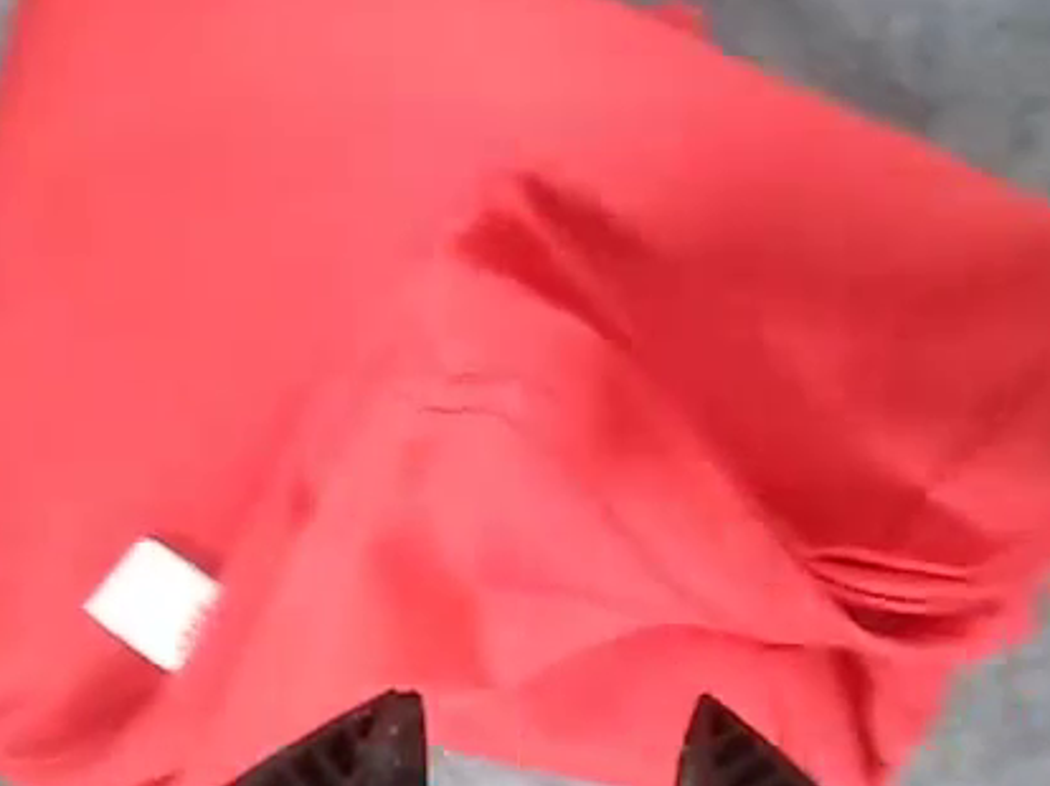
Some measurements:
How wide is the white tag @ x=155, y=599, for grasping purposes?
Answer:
1.5 centimeters
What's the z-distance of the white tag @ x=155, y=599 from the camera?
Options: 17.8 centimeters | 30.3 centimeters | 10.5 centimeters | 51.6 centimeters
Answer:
17.8 centimeters
